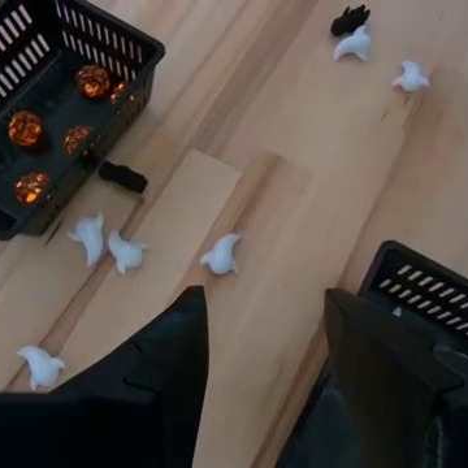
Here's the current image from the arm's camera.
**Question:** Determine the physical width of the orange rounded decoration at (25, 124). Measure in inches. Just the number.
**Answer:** 0.9

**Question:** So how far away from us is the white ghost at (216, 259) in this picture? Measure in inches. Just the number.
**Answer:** 10.8

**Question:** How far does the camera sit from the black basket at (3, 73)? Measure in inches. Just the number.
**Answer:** 11.5

